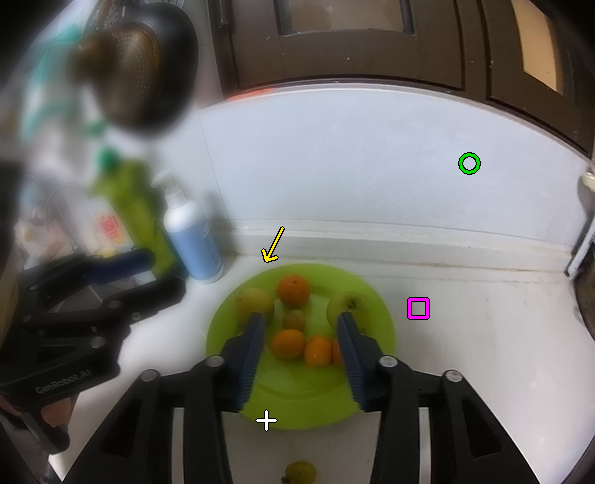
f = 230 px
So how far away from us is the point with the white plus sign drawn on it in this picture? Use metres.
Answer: 0.176 metres
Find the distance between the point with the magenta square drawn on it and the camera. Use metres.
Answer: 0.273 metres
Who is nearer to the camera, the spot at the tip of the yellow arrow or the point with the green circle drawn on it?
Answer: the point with the green circle drawn on it
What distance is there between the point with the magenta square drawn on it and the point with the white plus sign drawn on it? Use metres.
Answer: 0.230 metres
